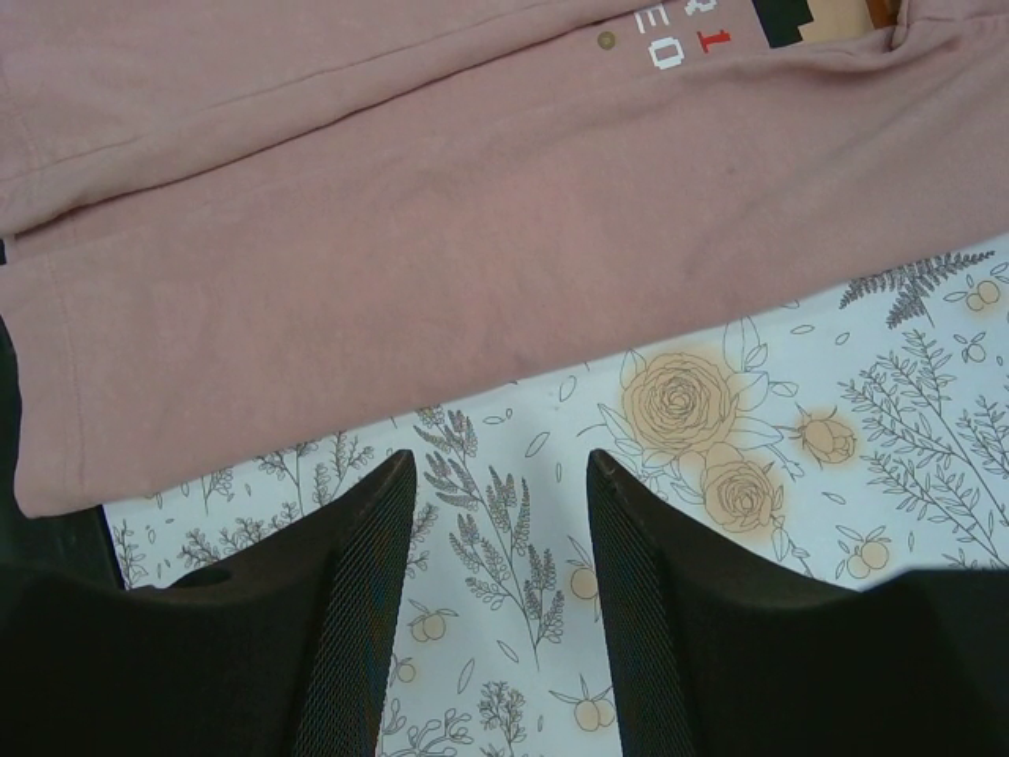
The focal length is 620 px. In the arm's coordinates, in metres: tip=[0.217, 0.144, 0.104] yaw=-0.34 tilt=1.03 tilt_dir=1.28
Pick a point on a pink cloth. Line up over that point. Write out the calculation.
Pink cloth: at (573, 201)
Spot straight below the gripper: (521, 472)
Error right in the image ≈ 0.021 m
Error up in the image ≈ 0.107 m
Image right, in the arm's axes = (cos(yaw), sin(yaw)) = (cos(-0.34), sin(-0.34)) = (0.943, -0.333)
Image up, in the arm's axes = (-sin(yaw), cos(yaw)) = (0.333, 0.943)
Move = error right × image right + error up × image up = 0.021 × (0.943, -0.333) + 0.107 × (0.333, 0.943) = (0.055, 0.094) m
Goal = tip + move = (0.217, 0.144) + (0.055, 0.094) = (0.272, 0.238) m
Length of the move = √(0.055² + 0.094²) = 0.109 m
Lined up already (within 0.02 m)? 0.109 ≥ 0.02, so no
